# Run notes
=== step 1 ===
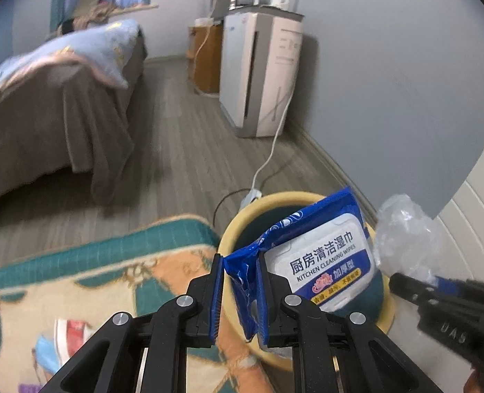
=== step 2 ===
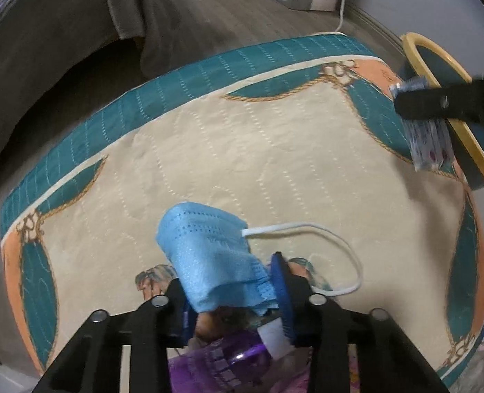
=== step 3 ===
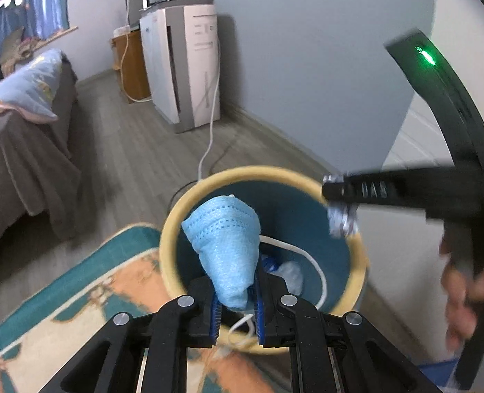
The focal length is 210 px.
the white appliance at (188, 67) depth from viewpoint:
0.71 metres
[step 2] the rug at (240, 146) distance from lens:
0.14 metres
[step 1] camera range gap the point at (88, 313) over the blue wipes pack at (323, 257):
0.05 metres
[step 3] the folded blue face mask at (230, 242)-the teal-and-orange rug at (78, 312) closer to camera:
the folded blue face mask
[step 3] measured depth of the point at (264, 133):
0.84 metres
